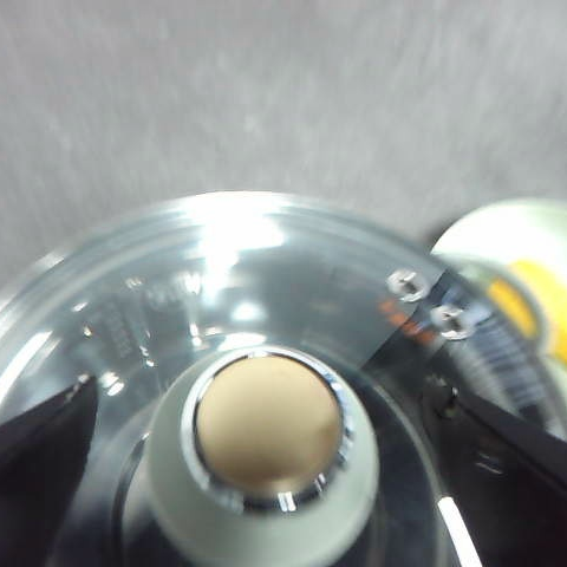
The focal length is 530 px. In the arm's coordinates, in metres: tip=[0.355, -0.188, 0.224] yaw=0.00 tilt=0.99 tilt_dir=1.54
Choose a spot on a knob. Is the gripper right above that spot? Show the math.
Knob: pixel (268, 428)
Going straight down, the gripper lands at: (259, 411)
Error right in the picture ≈ 0.002 m
Error up in the picture ≈ -0.005 m
Picture right, in the arm's axes = (cos(yaw), sin(yaw)) = (cos(0.00), sin(0.00)) = (1.000, 0.000)
Picture up, in the arm's axes = (-sin(yaw), cos(yaw)) = (0.000, 1.000)
Move = error right · picture right + error up · picture up = 0.002 · (1.000, 0.000) + (-0.005) · (0.000, 1.000) = (0.002, -0.005) m
New position = tip + move = (0.355, -0.188) + (0.002, -0.005) = (0.357, -0.193) m
Distance to move = √(0.002² + (-0.005)²) = 0.005 m
Lined up (within 0.02 m)? 0.005 < 0.02, so yes
